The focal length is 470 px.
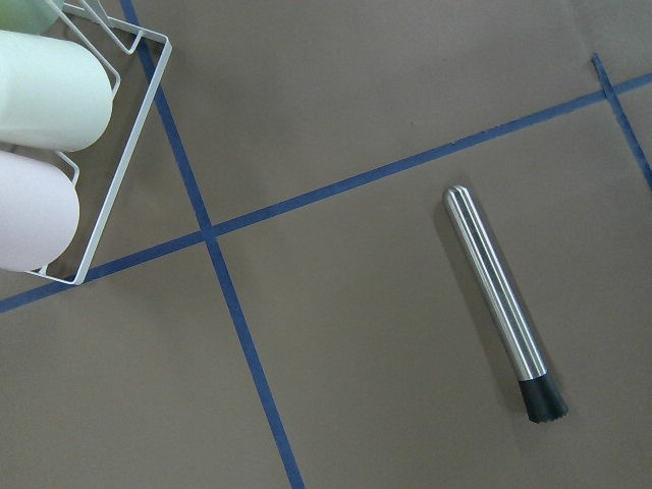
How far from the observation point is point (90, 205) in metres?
0.400

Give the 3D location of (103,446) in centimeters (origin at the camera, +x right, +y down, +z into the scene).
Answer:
(-17.8, 15.9, 37.8)

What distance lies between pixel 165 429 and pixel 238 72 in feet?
1.026

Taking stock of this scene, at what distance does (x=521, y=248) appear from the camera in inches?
16.83

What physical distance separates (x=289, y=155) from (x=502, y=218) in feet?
0.658

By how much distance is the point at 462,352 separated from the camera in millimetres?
411

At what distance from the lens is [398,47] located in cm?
44.4

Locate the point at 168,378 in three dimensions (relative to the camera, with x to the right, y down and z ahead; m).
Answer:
(-0.129, 0.108, 0.388)

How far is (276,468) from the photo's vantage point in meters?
0.386

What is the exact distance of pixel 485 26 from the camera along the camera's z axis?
0.454 metres

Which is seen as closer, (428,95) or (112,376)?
(112,376)

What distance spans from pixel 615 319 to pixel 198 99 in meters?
0.423

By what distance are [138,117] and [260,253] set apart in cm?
15.9

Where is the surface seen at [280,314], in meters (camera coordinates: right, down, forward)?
(-0.039, 0.057, 0.403)

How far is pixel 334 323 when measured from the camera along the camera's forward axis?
405 mm

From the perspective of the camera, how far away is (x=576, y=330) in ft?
1.382

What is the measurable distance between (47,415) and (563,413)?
0.424 metres

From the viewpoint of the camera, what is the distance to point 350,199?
42.1 centimetres

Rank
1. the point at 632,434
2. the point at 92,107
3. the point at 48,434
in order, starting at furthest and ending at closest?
the point at 632,434, the point at 48,434, the point at 92,107

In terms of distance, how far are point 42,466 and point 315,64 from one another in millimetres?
408

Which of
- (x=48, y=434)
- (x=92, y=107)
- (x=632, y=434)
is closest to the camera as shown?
(x=92, y=107)

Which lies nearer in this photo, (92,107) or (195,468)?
(92,107)

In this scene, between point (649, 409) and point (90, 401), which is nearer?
point (90, 401)
